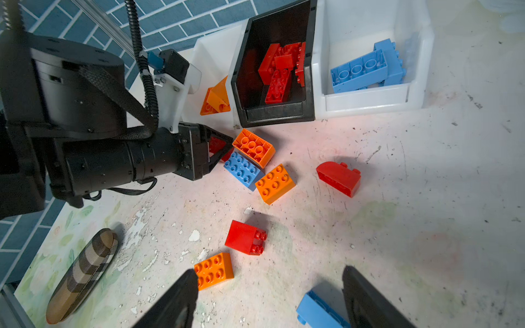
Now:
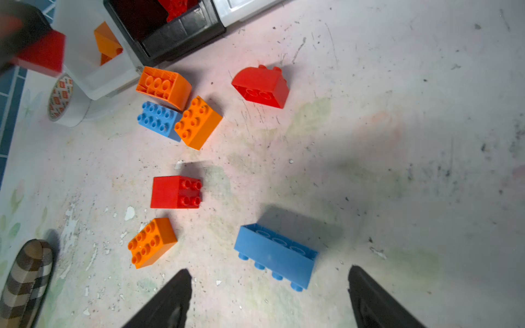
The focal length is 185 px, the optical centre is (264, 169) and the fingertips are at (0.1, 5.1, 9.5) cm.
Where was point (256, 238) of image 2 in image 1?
[316, 308]
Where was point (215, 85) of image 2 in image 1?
[293, 155]
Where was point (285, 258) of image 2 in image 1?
out of view
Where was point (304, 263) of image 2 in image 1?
out of view
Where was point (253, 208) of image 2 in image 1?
[310, 275]
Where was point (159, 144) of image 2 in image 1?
[234, 186]
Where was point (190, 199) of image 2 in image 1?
[258, 248]
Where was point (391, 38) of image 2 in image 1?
[458, 174]
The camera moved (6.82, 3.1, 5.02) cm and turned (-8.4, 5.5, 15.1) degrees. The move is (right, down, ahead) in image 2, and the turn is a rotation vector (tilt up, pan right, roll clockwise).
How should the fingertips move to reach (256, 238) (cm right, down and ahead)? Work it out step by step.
In image 1: (316, 308)
Lens distortion: small
With the camera's turn undone = (316, 308) rotated by (8.4, -5.5, -15.1) degrees = (321, 253)
Disparity in x = 321 - 256 = 65 px
Pixels from centre = 321 - 264 = 57 px
Depth = (focal length · move right - pixels from centre · move ahead) / disparity = (185 · 6.82 - 57 · 5.02) / 65 = (1261.7 - 286.14) / 65 = 975.56 / 65 = 15.0 cm
Right of the camera ≈ -0.7 cm
Down from the camera ≈ 5.2 cm
Offset = (right, down, depth) - fingertips = (-0.7, 5.2, 15.0) - (0.1, 5.1, 9.5) = (-0.8, 0.1, 5.5) cm
Would closing now pinch that exact spot? no
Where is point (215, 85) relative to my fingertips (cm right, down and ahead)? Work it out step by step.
In image 1: (293, 155)
Lens distortion: small
With the camera's turn undone = (293, 155) rotated by (8.4, -5.5, -15.1) degrees = (267, 123)
Disparity in x = 267 - 215 = 52 px
Pixels from centre = 267 - 264 = 3 px
Depth = (focal length · move right - pixels from centre · move ahead) / disparity = (185 · 6.82 - 3 · 5.02) / 52 = (1261.7 - 15.06) / 52 = 1246.64 / 52 = 24.0 cm
Right of the camera ≈ -6.5 cm
Down from the camera ≈ -10.3 cm
Offset = (right, down, depth) - fingertips = (-6.5, -10.3, 24.0) - (0.1, 5.1, 9.5) = (-6.6, -15.4, 14.5) cm
Would closing now pinch that exact spot? no
